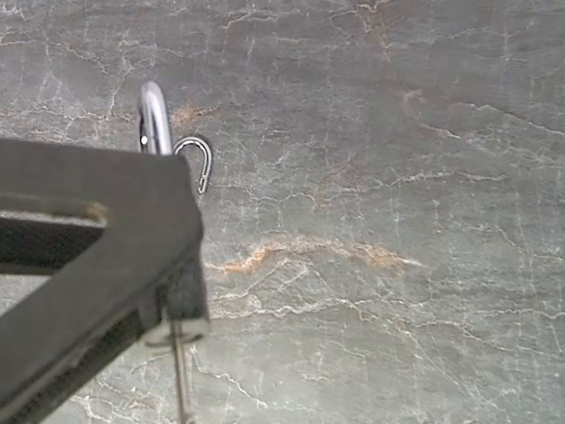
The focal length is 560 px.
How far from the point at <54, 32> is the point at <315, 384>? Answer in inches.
approximately 13.1 in
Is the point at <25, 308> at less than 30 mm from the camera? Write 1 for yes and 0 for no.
0
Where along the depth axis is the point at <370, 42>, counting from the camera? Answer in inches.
approximately 15.3 in
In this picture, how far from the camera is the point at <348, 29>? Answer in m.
approximately 0.393 m
